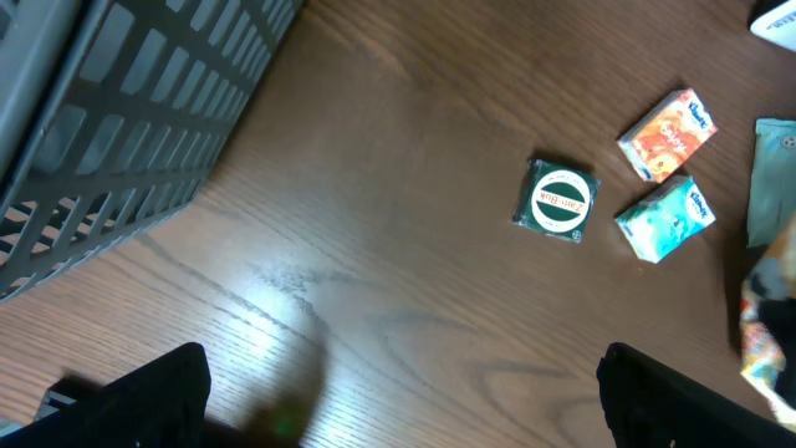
Lining up with the grey basket near [147, 87] — what's the left/right and up/down move for the gripper (centimetres)? 10.8 cm to the left, 5.0 cm up
What advance is still needed to bring the fingertips level with the grey basket near [147, 87] (centimetres)? Approx. 10.9 cm
quick check: the packet near [669, 217] left or right of the tool tip Right
Left of the end effector or right of it, where's the round label near [562, 194]? Right
How far ahead, along the approach direction, is the packet near [669, 217] from the gripper fingers (centimetres)? Approx. 26.3 cm
the depth at the round label near [562, 194] (centimetres)? Approx. 36.3 cm
